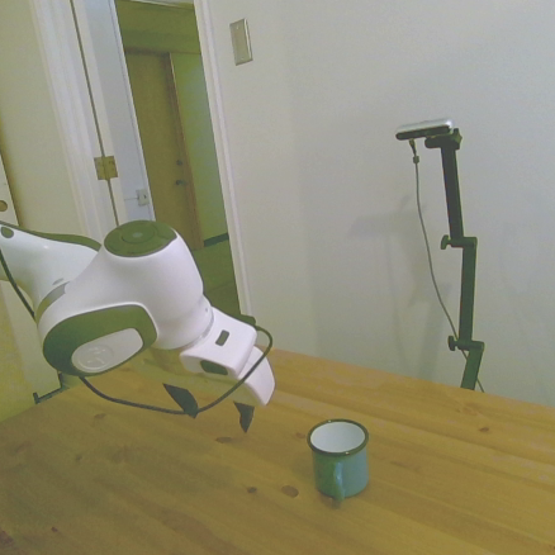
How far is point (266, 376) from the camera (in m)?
0.599
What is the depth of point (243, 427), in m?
0.691
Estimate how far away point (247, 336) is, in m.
0.576
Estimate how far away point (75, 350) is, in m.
0.477
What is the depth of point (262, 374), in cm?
59.1
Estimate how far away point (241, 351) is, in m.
0.562
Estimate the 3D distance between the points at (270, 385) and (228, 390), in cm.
5.4
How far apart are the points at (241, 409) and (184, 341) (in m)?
0.161
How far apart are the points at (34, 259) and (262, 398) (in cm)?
30.4
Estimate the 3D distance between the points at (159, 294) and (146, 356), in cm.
17.5
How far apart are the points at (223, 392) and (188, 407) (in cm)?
11.3
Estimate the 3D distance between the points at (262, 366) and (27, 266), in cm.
28.7
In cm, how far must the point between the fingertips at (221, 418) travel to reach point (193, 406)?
4.5
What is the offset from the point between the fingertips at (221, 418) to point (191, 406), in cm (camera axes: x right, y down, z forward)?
-4.2, -2.0, -0.5
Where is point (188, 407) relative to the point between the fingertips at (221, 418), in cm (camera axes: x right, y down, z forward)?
-4.6, -1.9, -1.1
